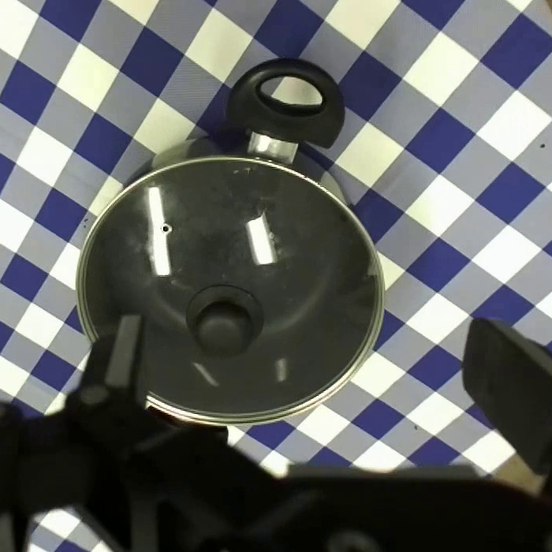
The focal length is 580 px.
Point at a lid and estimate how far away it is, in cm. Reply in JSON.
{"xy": [305, 287], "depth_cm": 47.3}
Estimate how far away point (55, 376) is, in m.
0.663
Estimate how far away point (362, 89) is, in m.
0.486
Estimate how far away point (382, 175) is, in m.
0.517
